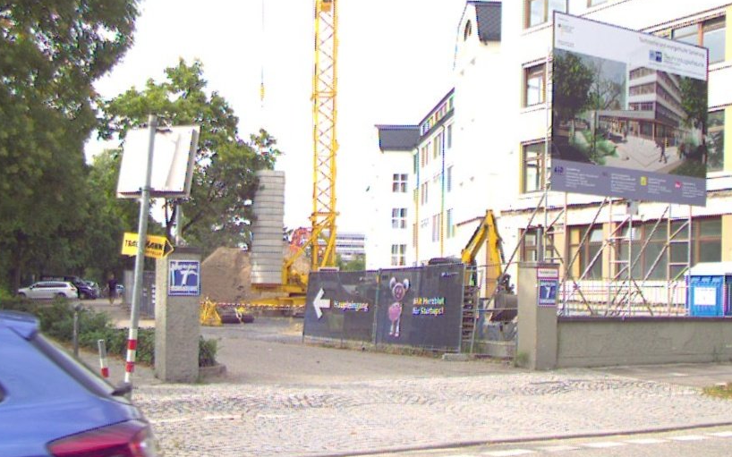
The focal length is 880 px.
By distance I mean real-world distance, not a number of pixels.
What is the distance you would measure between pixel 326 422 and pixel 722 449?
13.4ft

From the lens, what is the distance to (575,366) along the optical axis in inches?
661

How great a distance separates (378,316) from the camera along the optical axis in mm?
21574

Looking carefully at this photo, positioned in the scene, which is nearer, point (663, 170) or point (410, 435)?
point (410, 435)

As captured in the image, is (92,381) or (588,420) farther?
(588,420)

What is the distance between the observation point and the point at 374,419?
34.2 feet

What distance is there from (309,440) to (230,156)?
31616 millimetres

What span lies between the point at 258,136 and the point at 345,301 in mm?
21296

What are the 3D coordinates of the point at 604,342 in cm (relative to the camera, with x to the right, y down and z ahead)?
(477, 224, 1840)

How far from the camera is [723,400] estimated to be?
44.7 ft

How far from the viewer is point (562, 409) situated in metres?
12.1

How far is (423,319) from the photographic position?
20.0 meters

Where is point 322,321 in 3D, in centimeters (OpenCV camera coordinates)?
(-120, 240, 2363)

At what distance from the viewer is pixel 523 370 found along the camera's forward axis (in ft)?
51.2

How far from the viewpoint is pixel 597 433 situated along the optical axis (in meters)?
9.94

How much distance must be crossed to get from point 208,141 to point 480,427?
31.9 meters

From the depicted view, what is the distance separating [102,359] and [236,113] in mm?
41526

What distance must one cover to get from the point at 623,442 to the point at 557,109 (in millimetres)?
10354

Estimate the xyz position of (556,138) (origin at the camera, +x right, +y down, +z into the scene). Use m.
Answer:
(3.79, -1.73, 18.52)

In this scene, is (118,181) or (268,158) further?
(268,158)

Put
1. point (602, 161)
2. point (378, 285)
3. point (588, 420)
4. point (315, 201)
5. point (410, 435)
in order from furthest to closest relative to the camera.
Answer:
point (315, 201) > point (378, 285) > point (602, 161) > point (588, 420) > point (410, 435)

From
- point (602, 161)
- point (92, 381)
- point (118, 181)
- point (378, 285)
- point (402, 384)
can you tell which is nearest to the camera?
point (92, 381)

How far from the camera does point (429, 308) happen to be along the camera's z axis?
19.9 meters
